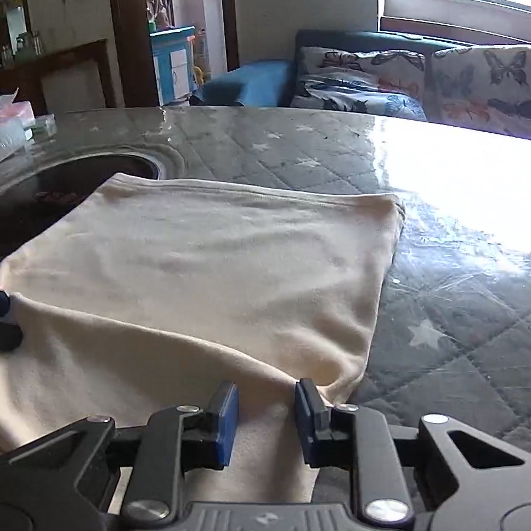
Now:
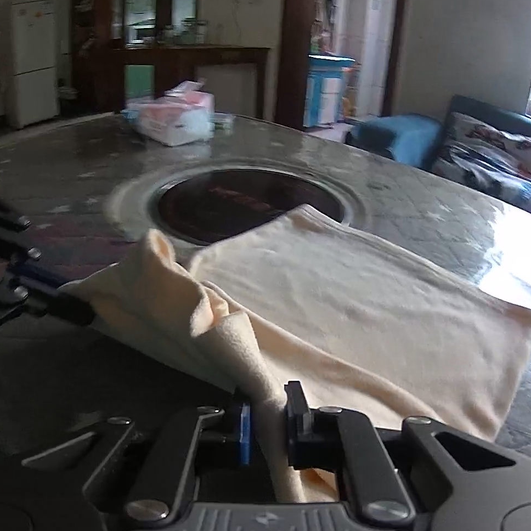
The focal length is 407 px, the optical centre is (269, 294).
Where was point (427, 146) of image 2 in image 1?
[279, 87]
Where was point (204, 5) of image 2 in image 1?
[33, 16]
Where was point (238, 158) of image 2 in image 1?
[53, 156]
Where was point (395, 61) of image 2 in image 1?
[232, 15]
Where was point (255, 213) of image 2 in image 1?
[60, 207]
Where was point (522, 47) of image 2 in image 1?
out of view
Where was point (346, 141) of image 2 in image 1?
[193, 106]
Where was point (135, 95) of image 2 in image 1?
out of view
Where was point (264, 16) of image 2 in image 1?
[94, 9]
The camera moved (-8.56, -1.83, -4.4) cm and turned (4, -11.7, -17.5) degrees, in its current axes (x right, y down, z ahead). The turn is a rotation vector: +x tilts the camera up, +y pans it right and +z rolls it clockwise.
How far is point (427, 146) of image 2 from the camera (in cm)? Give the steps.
In image 1: (279, 87)
Lens distortion: too large to triangulate
Depth by eye ≈ 163.7 cm
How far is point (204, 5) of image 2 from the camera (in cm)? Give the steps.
In image 1: (33, 16)
Lens distortion: too large to triangulate
Depth by eye ≈ 242.9 cm
